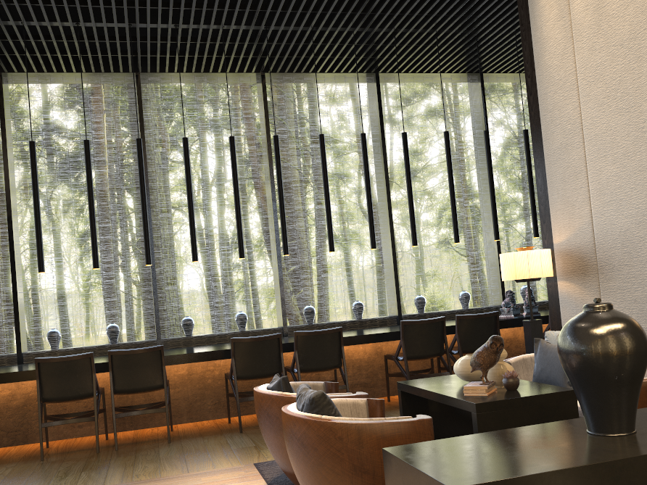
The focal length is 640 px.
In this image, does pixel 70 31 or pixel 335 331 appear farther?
pixel 70 31

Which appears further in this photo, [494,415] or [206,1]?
[206,1]

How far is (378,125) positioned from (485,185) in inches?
67.6

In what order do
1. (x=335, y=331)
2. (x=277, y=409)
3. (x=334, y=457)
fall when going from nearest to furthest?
(x=334, y=457)
(x=277, y=409)
(x=335, y=331)

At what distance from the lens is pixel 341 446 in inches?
105

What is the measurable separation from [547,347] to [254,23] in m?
4.34

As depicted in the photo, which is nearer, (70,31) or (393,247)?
(70,31)

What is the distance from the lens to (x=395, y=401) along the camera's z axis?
6.43m

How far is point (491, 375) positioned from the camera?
11.5 feet

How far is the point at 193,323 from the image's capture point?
7.54m

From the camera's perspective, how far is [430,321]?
6073 millimetres

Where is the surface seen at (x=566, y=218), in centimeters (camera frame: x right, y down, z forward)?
(182, -18, 486)

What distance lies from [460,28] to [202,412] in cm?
501

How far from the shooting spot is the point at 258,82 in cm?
821

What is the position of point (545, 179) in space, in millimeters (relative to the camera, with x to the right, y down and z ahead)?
(1744, -492, 5102)

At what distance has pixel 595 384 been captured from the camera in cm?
227

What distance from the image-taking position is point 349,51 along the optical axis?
7.60 metres

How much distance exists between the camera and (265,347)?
569 cm

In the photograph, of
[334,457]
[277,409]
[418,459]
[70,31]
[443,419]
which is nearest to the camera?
[418,459]

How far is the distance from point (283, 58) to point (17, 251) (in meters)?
3.77

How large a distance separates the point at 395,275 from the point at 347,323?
0.88m

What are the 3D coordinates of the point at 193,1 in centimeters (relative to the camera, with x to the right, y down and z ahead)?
(-120, -222, 600)

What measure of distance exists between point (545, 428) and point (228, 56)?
615 centimetres
